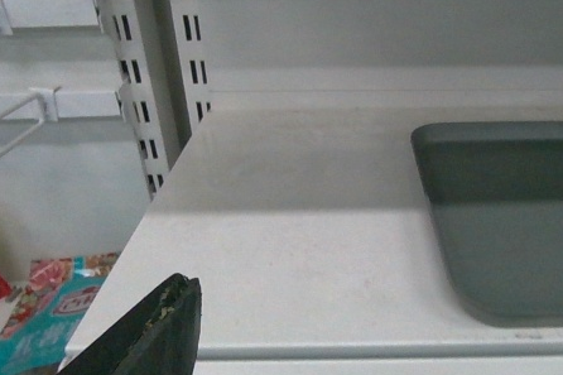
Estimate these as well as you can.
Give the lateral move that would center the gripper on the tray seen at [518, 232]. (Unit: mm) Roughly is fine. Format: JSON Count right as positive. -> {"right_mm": 114}
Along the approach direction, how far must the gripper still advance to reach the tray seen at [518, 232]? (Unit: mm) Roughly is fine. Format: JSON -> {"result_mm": 221}
